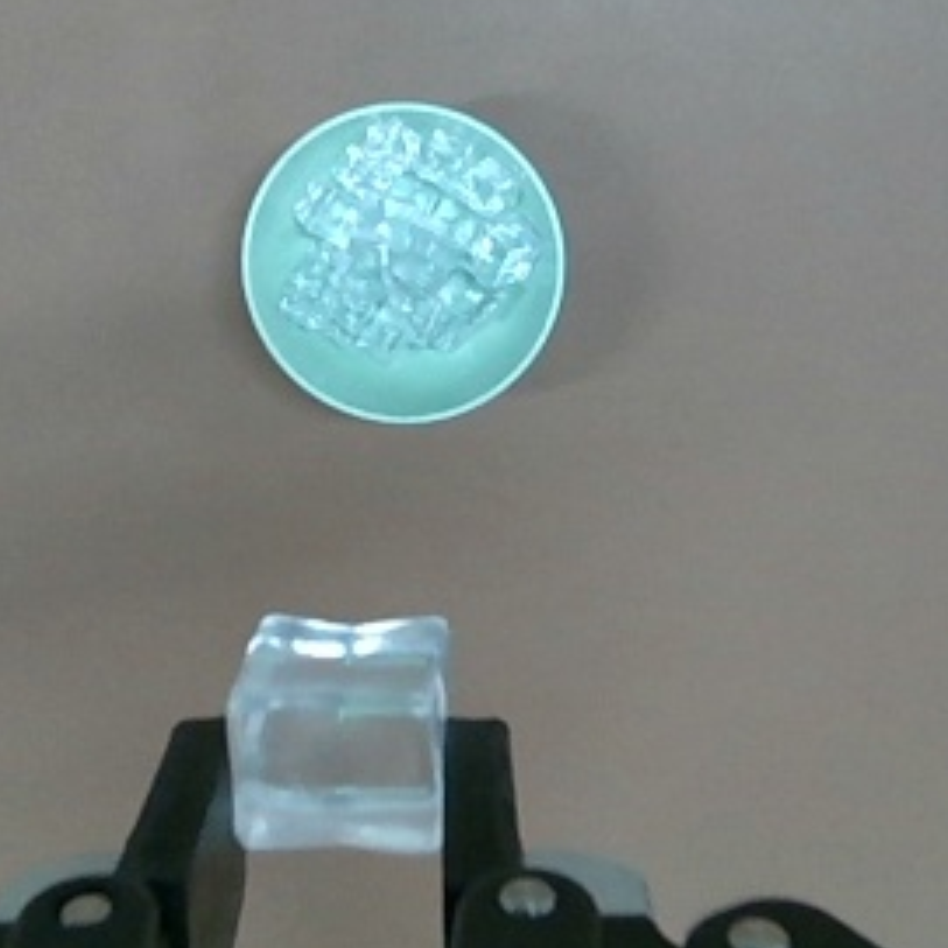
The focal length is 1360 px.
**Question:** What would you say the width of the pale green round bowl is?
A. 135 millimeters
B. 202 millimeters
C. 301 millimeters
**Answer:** A

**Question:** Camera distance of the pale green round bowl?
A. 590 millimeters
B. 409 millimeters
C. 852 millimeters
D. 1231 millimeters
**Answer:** A

